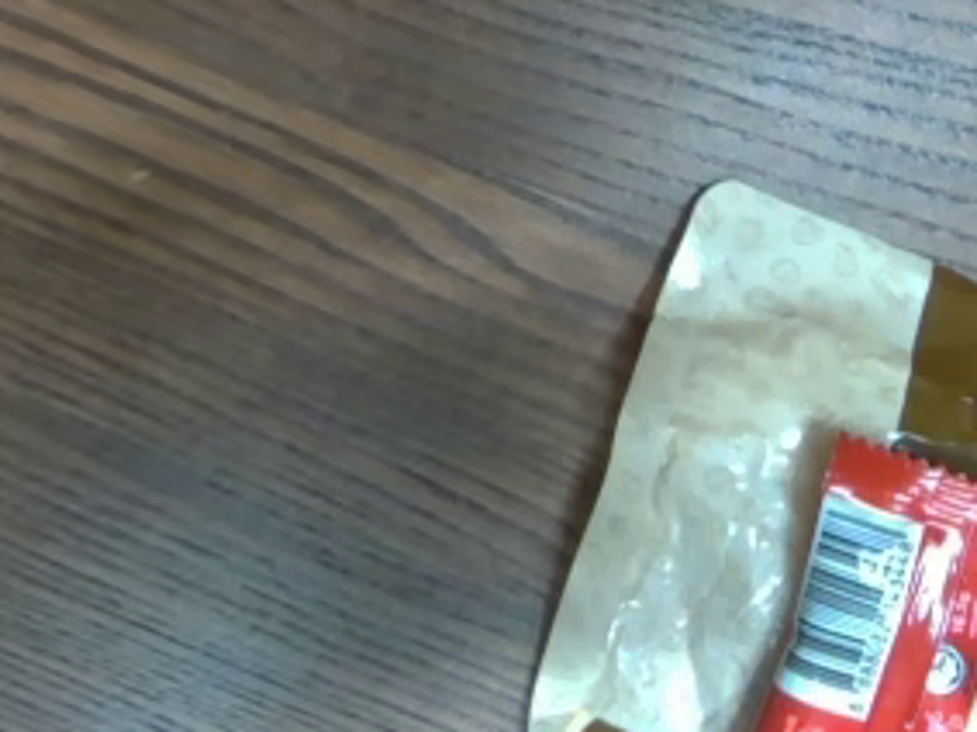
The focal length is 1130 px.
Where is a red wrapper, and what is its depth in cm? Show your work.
Position in the image: (923, 536)
Edges: (793, 642), (970, 701)
Size in pixels = √((970 − 793)² + (701 − 642)²) = 187 px
Actual size ≈ 2.8 cm
Depth = focal length × actual size ÷ size in pixels = 1130 × 2.8 ÷ 187 = 16.9 cm
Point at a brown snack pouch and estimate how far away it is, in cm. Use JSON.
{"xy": [816, 343], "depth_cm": 19.2}
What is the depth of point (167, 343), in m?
0.208
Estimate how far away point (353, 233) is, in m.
0.204
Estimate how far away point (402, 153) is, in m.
0.202
